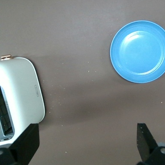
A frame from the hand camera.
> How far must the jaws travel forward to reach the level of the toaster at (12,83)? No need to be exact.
Approximately 25 cm.
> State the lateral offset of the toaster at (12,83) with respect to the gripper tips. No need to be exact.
21 cm to the left.
